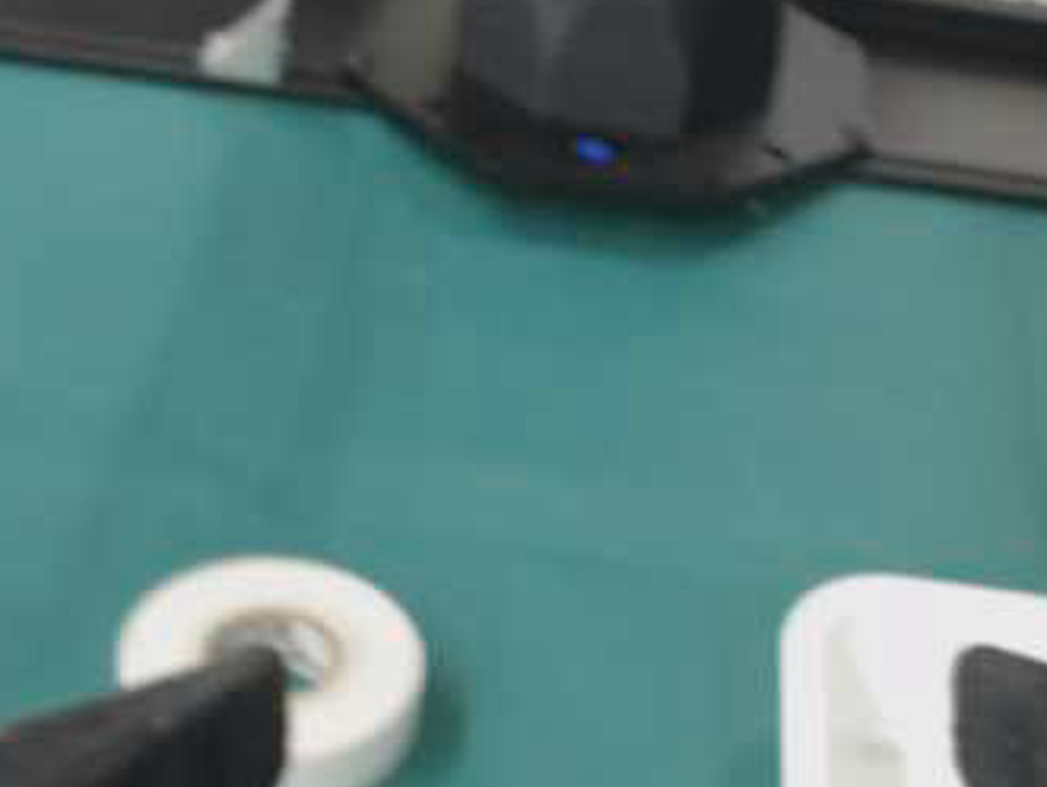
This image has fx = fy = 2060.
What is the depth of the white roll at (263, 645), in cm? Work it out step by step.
Real size: about 7.5 cm
Edge pixels: (178, 575), (401, 758)
Apparent size = sqrt((401 - 178)^2 + (758 - 575)^2) = 288 px
Depth = focal length * real size / apparent size = 2060 * 7.5 / 288 = 53.6 cm
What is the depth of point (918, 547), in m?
0.627
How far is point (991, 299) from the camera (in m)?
0.746
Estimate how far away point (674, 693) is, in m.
0.561
